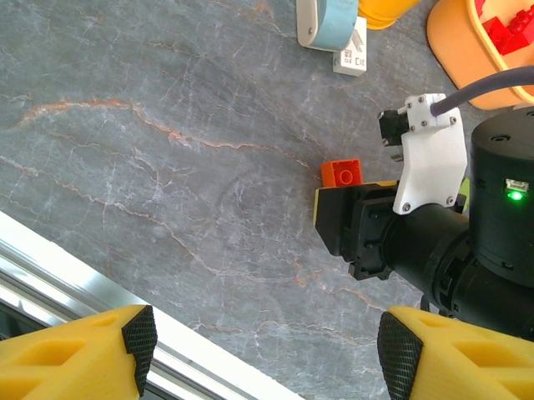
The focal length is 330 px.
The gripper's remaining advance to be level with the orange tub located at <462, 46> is 30.7 cm.
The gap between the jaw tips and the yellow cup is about 33.9 cm.
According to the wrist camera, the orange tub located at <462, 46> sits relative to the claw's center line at 7.0 cm up.
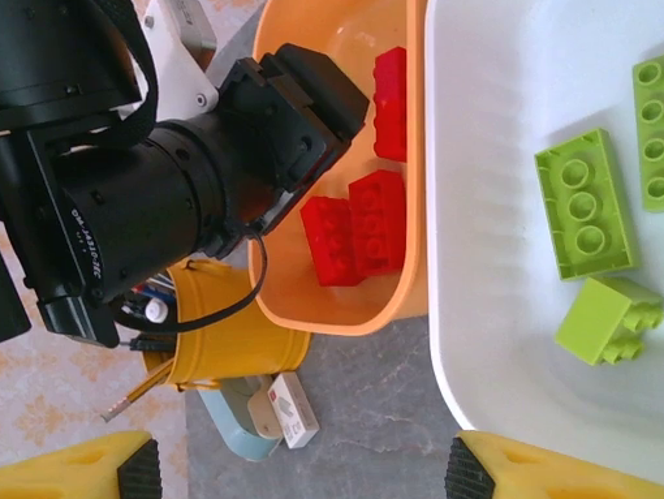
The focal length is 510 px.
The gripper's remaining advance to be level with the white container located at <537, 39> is 21.5 cm.
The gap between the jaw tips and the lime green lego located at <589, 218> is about 19.3 cm.
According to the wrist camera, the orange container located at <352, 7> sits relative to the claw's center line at 7.8 cm up.
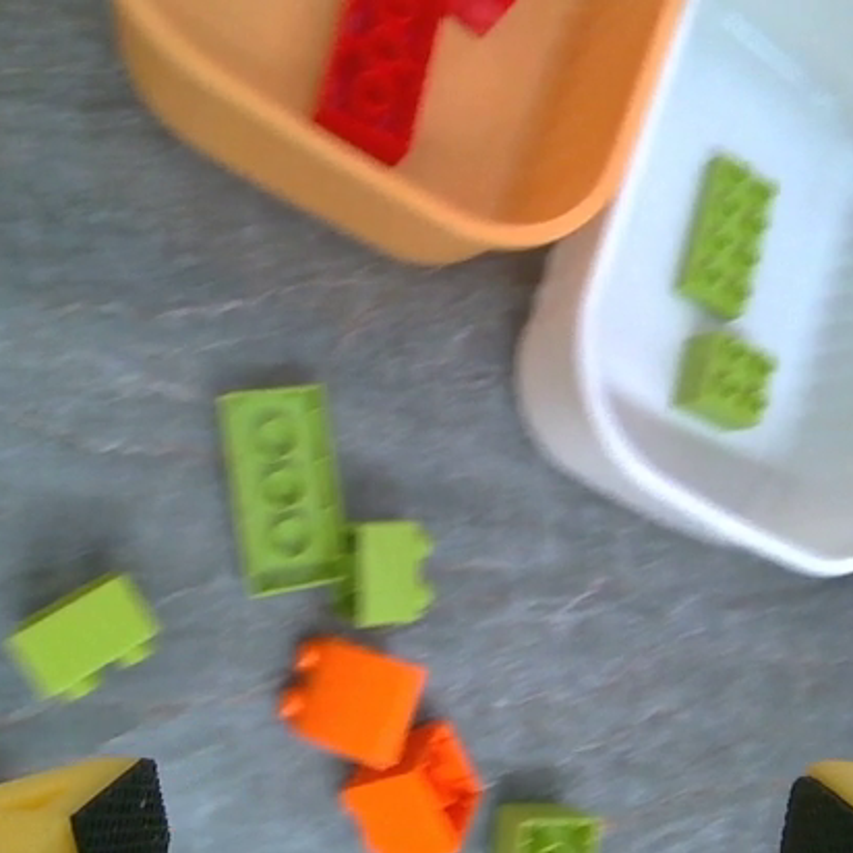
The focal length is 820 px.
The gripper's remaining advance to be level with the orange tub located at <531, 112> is 27.4 cm.
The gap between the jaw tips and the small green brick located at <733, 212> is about 31.1 cm.
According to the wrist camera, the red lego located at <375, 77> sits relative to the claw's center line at 8.1 cm up.
